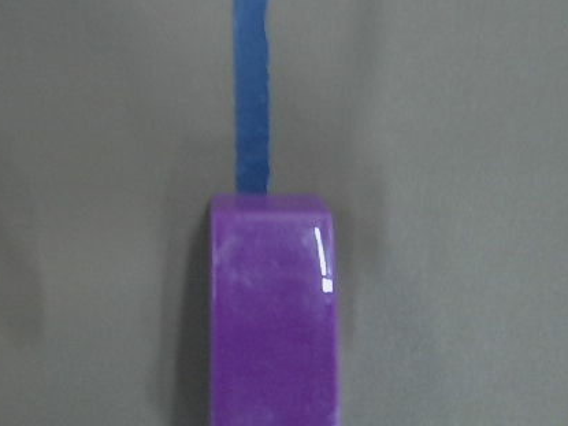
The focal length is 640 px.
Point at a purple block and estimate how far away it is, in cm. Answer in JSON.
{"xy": [274, 307], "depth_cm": 15.4}
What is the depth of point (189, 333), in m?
0.18
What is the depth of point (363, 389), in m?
0.19
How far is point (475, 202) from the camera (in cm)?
18.1
